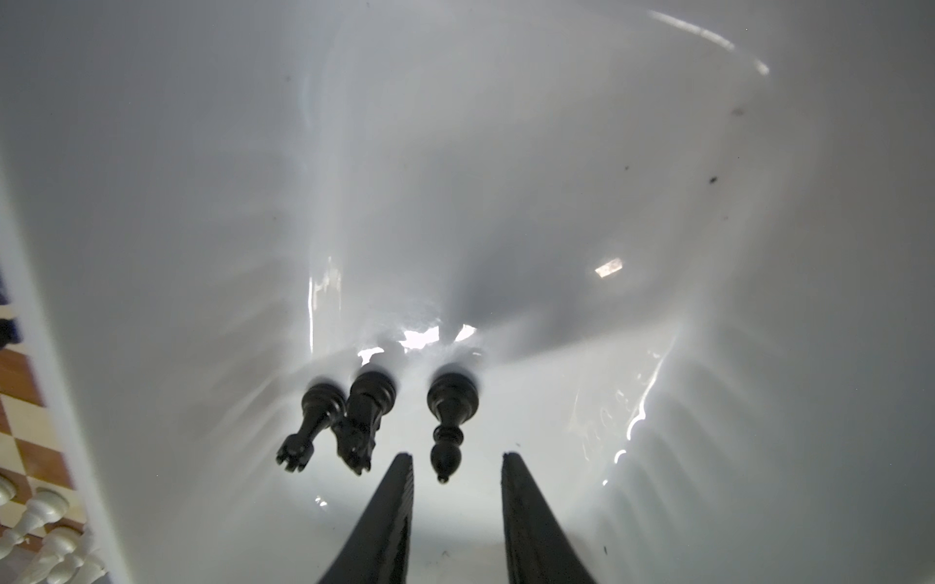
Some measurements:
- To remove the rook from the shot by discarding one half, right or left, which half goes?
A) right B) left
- B)
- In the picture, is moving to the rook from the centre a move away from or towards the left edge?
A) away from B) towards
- B)
